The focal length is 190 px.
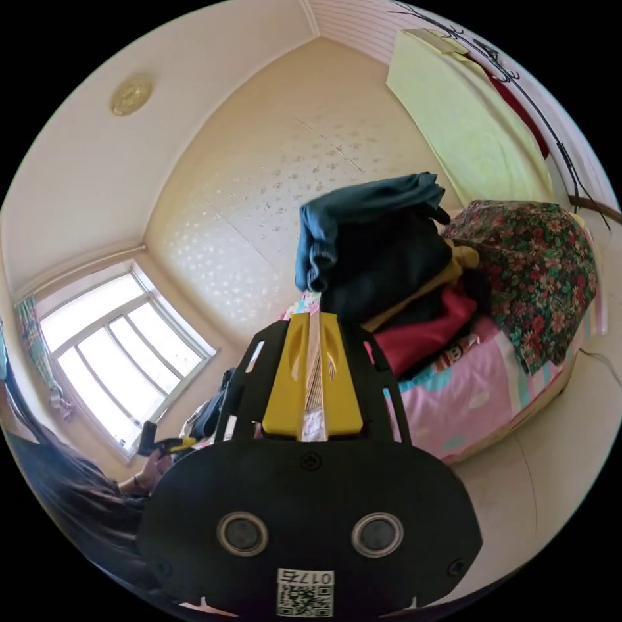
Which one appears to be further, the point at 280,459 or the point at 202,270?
the point at 202,270

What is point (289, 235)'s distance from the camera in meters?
1.89

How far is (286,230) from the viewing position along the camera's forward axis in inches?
73.56

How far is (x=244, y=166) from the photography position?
158.3cm

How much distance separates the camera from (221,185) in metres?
1.73

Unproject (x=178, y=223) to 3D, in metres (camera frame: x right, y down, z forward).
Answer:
(-1.769, -1.200, 1.973)

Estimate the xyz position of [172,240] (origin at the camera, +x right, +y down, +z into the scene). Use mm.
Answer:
(-1930, -1013, 2082)

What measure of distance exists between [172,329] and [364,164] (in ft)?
9.88

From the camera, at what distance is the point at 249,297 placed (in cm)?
225.1

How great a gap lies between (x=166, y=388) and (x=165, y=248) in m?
1.94

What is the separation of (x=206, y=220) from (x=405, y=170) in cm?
221.6

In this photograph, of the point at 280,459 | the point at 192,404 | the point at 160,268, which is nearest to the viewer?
the point at 280,459

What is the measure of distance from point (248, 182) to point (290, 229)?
726 mm

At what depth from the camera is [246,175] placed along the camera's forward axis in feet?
5.33

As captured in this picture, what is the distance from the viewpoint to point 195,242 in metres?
2.06

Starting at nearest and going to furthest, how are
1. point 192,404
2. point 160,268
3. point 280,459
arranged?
point 280,459
point 192,404
point 160,268

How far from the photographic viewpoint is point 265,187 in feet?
5.57

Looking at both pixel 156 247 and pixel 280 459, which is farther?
pixel 156 247

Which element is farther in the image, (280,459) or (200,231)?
(200,231)

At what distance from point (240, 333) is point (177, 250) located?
1508mm

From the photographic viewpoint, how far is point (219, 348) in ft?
7.84

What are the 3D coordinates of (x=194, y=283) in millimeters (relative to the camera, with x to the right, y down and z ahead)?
(-1633, -407, 2301)

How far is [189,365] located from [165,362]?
333mm
